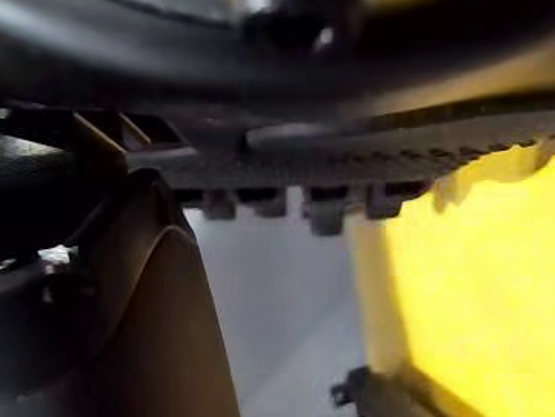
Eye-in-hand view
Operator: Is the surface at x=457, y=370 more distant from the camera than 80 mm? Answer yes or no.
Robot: Yes
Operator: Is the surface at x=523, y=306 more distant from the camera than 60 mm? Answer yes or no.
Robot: Yes
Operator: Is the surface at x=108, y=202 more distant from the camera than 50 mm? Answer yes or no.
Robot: Yes
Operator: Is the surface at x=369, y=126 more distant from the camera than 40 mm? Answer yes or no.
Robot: Yes
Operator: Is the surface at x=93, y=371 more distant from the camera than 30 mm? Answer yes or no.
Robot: Yes
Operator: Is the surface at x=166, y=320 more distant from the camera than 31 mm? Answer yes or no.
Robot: Yes
